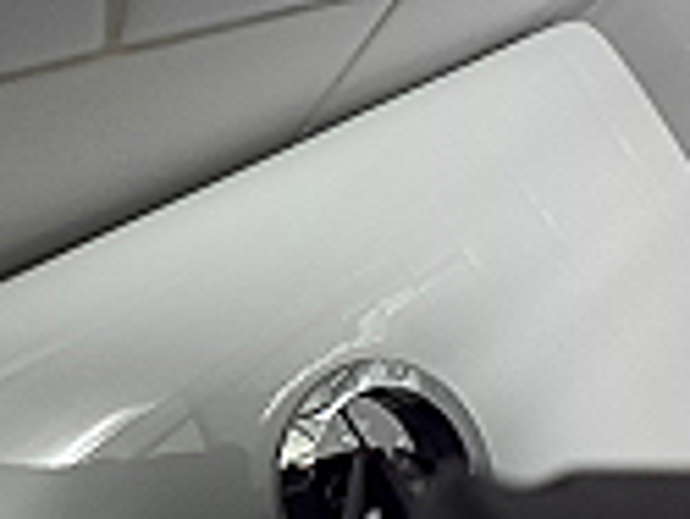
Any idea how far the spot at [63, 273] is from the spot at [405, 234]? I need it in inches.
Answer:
3.9 inches
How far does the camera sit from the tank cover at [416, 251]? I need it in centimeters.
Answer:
15.7 centimeters
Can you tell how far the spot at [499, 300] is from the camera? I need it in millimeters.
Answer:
165 millimeters
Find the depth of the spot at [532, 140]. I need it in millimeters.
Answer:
203 millimeters
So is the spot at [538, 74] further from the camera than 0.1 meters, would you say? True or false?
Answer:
true
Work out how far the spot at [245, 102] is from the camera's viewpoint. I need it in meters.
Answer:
0.130 meters
